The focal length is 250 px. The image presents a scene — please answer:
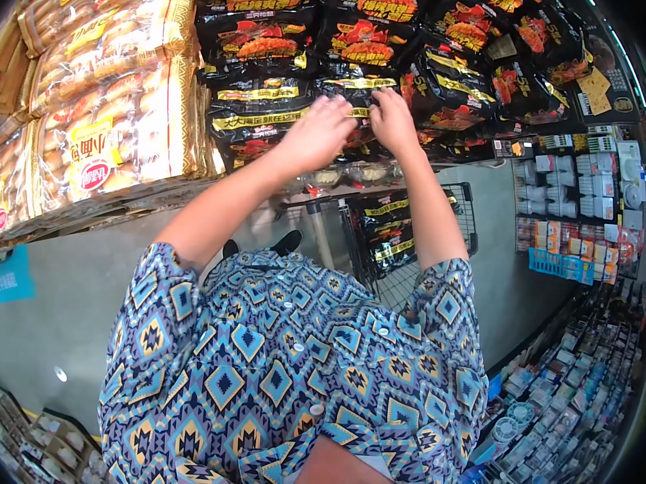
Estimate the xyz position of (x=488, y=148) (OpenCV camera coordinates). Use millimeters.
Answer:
(589, -329, 690)

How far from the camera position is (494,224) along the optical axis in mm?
2010

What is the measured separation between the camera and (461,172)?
1773 mm

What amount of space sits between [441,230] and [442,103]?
0.252m

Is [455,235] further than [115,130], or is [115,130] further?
[455,235]

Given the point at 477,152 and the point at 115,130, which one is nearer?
the point at 115,130

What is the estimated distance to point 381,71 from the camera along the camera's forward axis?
1.562 feet

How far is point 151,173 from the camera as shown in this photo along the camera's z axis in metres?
0.271

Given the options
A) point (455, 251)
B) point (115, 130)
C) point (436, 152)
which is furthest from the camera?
point (436, 152)

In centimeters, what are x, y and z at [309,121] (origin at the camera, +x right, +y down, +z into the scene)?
(-2.0, -19.7, 37.2)

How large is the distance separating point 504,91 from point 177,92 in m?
0.639

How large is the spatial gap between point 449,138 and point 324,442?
76.8cm

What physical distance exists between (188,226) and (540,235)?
9.097 ft

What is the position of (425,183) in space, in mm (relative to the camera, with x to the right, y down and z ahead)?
(176, -100, 393)

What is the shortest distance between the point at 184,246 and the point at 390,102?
416 mm

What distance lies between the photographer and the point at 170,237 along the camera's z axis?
26.7 centimetres

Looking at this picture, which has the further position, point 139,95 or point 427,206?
point 427,206

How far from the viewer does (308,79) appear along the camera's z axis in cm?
43.2

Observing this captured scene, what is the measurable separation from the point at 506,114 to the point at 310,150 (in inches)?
19.02

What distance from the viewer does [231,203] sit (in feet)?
1.004

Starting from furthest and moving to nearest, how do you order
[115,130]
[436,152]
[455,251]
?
1. [436,152]
2. [455,251]
3. [115,130]

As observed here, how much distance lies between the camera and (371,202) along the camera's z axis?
833mm

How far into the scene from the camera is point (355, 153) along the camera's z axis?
1.941ft
